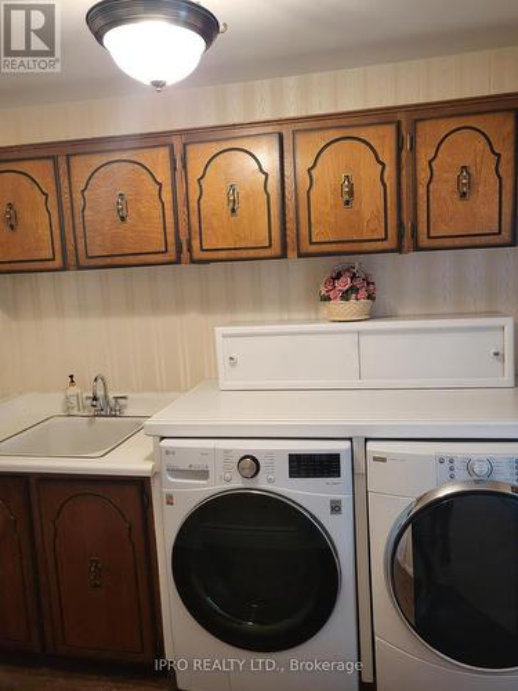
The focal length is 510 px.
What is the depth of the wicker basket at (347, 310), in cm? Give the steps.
Endpoints: (323, 311), (372, 310)
Real size ≈ 20.0 cm
Apparent size = √((372 − 323)² + (311 − 310)²) = 49 px
Depth = focal length × real size / apparent size = 510 × 20.0 / 49 = 208.2 cm
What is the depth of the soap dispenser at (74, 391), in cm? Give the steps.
Endpoints: (73, 373), (73, 414)
Real size ≈ 20.0 cm
Apparent size = 414 − 373 = 41 px
Depth = focal length × real size / apparent size = 510 × 20.0 / 41 = 248.8 cm
